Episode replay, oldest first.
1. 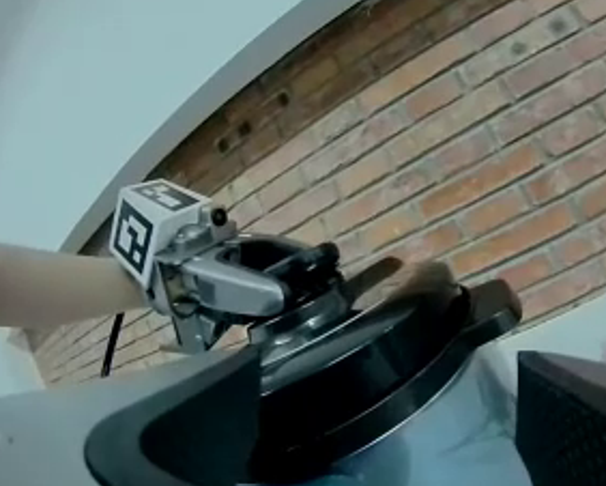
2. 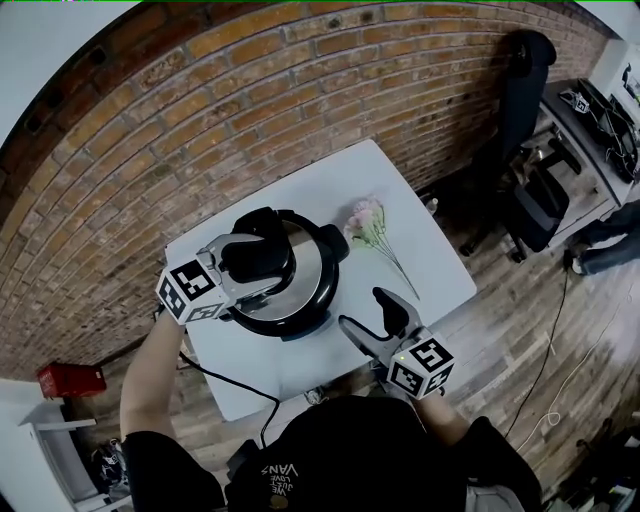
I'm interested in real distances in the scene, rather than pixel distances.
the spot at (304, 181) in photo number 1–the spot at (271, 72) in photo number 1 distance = 10 in.
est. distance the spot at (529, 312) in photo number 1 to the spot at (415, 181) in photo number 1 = 12 in.
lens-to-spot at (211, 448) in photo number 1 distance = 3 in.
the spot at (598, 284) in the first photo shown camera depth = 16 in.
